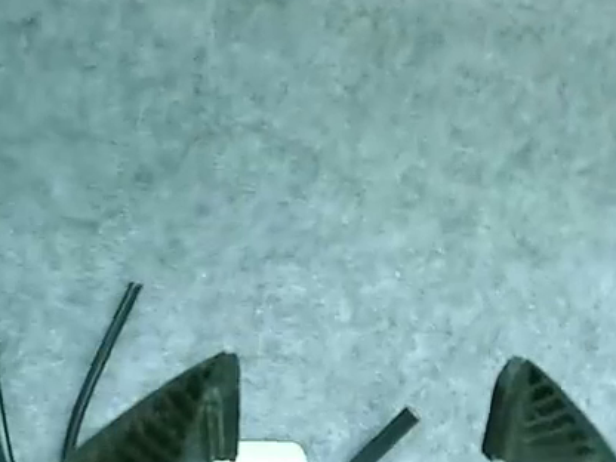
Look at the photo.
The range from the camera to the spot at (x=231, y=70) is 192 mm.
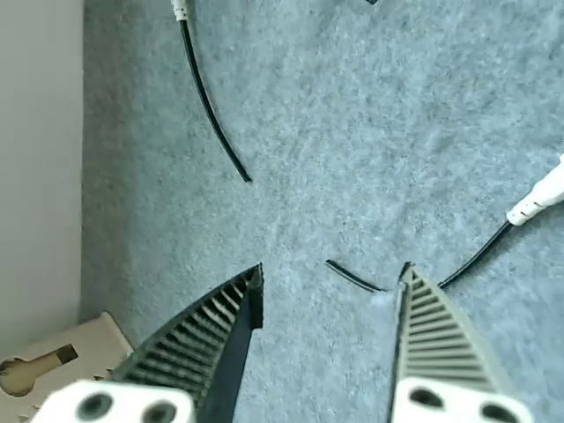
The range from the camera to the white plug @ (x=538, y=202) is 160 mm.
